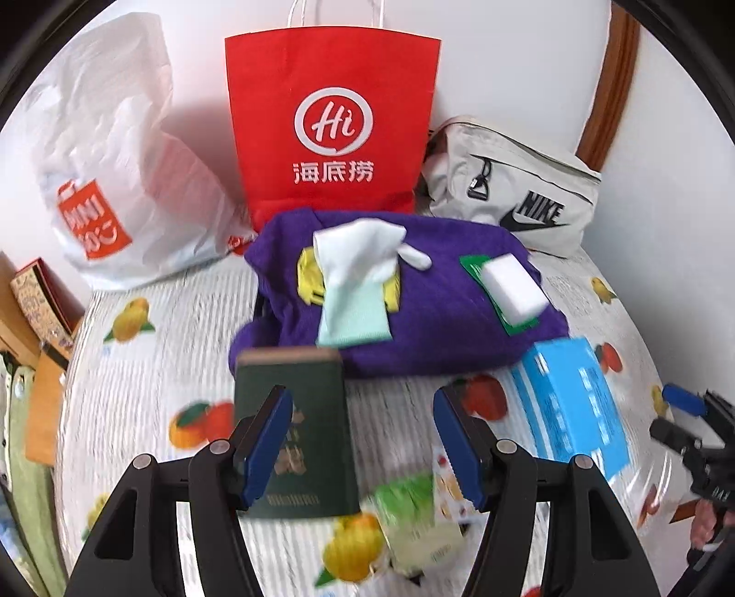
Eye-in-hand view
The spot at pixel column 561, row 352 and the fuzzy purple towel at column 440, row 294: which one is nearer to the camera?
I'd say the spot at pixel column 561, row 352.
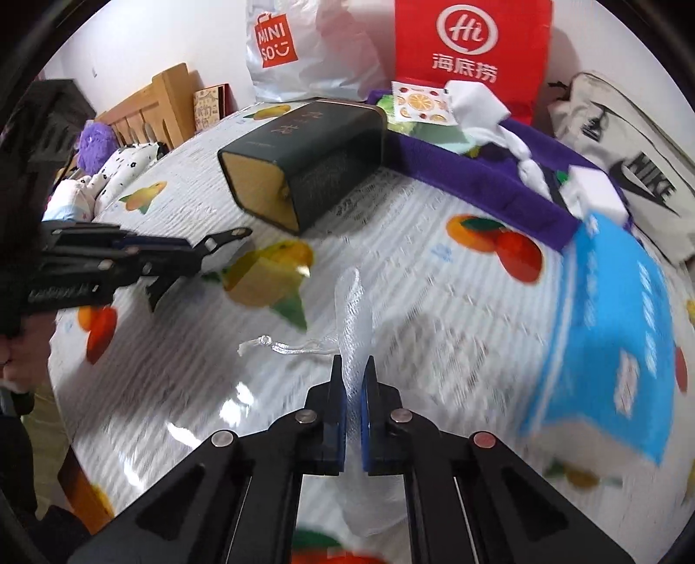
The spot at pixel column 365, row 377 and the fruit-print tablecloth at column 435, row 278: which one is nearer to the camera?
I'd say the spot at pixel column 365, row 377.
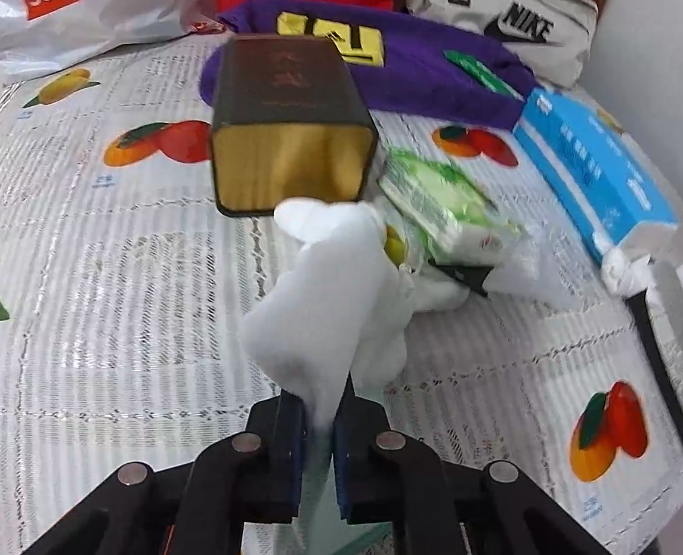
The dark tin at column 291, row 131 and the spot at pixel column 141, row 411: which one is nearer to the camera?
I'd say the spot at pixel column 141, row 411.
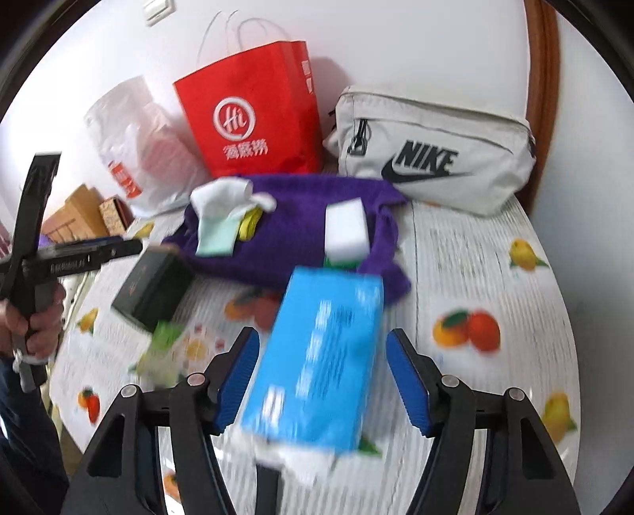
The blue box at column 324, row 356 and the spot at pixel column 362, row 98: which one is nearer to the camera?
I'd say the blue box at column 324, row 356.
